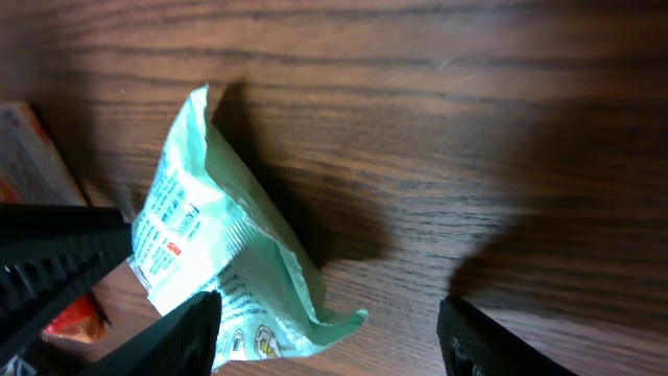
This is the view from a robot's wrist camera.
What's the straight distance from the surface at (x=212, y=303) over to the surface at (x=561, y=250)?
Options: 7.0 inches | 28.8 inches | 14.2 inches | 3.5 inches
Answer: 3.5 inches
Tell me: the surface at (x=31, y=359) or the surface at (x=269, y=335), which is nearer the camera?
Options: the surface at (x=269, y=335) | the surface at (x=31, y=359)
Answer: the surface at (x=269, y=335)
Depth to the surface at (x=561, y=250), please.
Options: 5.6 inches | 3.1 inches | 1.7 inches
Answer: 3.1 inches
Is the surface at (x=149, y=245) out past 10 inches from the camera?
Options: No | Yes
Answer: No
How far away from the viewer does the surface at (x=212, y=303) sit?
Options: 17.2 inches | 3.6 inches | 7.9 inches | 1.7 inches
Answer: 3.6 inches
